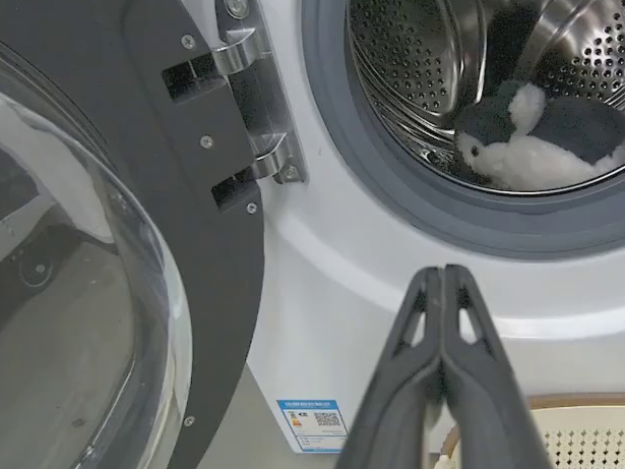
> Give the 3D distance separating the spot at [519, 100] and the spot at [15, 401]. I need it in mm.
473 mm
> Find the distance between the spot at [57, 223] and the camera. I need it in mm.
296 mm
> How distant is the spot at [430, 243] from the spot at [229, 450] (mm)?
453 mm
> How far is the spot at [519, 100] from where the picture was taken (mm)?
484 mm
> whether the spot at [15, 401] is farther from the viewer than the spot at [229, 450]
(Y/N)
N
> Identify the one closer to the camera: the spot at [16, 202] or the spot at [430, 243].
the spot at [16, 202]
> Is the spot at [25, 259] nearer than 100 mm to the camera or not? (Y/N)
N
